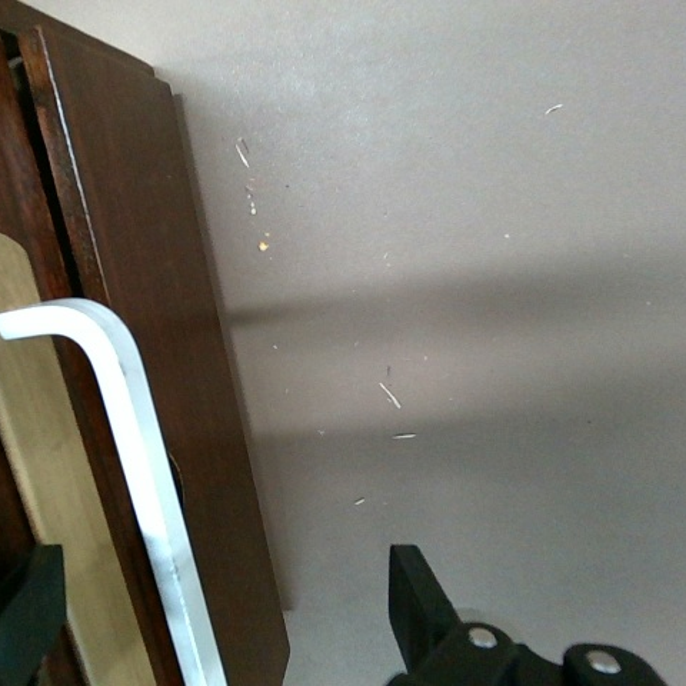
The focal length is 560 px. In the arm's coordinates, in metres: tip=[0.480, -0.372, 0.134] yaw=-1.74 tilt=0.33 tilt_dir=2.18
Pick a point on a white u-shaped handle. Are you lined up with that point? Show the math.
White u-shaped handle: at (87, 322)
Where the gripper would land: (304, 385)
Error right in the picture ~ -0.030 m
Error up in the picture ~ 0.074 m
Picture right, in the arm's axes = (cos(yaw), sin(yaw)) = (cos(-1.74), sin(-1.74)) = (-0.168, -0.986)
Picture up, in the arm's axes = (-sin(yaw), cos(yaw)) = (0.986, -0.168)
Move = error right * picture right + error up * picture up = -0.030 * (-0.168, -0.986) + 0.074 * (0.986, -0.168) = (0.078, 0.017) m
New position = tip + move = (0.480, -0.372) + (0.078, 0.017) = (0.558, -0.355) m
Distance to move = sqrt(0.078**2 + 0.017**2) = 0.080 m
Lined up (within 0.02 m)? 0.080 >= 0.02, so no
